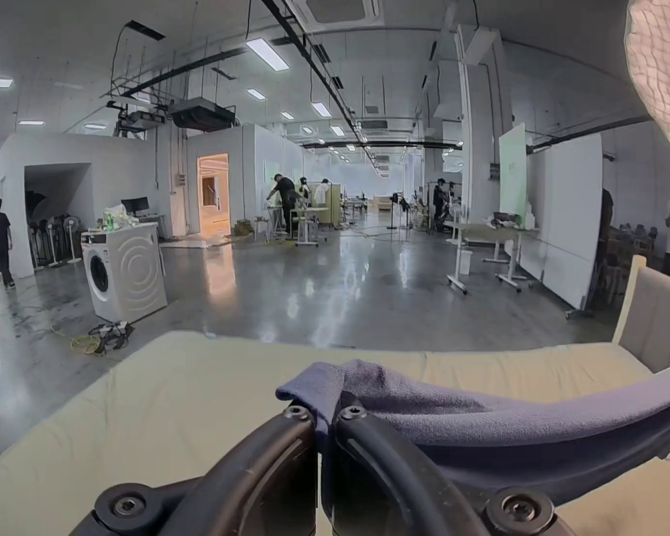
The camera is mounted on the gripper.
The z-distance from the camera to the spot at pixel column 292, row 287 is 10.5 feet.
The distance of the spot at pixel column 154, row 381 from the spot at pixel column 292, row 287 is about 8.2 feet.
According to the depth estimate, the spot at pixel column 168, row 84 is 16.9 feet from the camera.
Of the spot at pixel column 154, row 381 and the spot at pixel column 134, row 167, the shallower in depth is the spot at pixel column 154, row 381.
